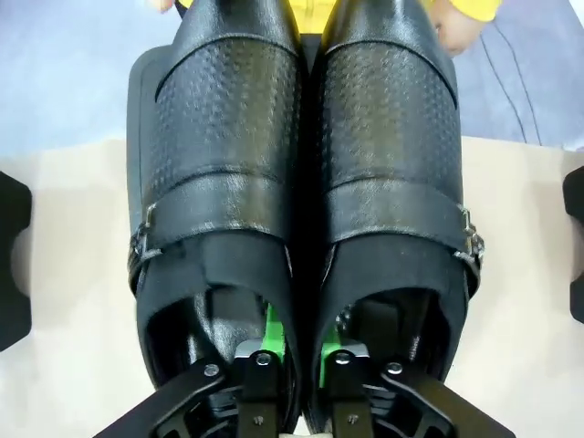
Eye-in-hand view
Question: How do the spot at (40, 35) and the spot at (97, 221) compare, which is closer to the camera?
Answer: the spot at (97, 221)

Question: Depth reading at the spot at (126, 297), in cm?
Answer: 28.2 centimetres

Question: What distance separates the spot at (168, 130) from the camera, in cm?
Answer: 11.7 centimetres

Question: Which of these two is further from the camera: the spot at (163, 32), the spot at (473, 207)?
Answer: the spot at (163, 32)

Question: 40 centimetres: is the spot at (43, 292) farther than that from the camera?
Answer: no

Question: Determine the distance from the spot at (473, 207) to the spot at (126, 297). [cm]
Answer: 33.9 centimetres

